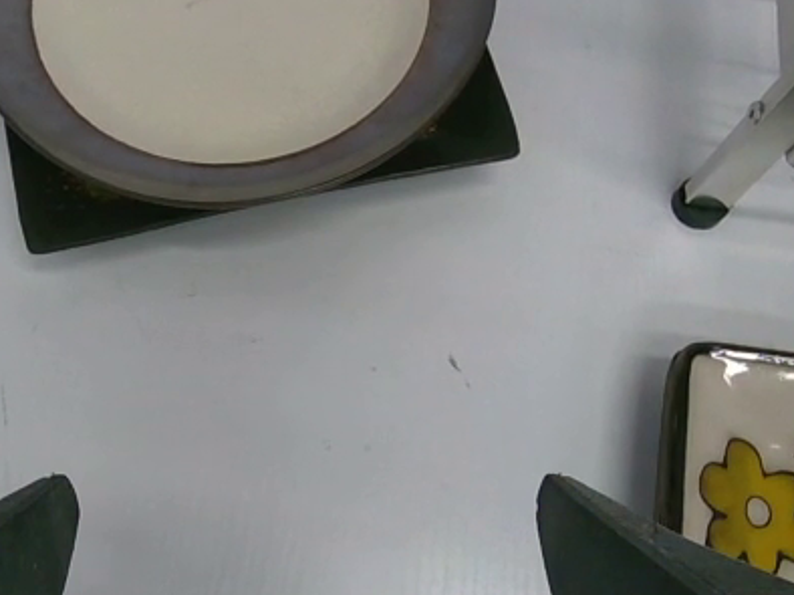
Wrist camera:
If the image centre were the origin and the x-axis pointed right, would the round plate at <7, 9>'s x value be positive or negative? Negative.
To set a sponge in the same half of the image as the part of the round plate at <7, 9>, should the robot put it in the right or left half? Left.
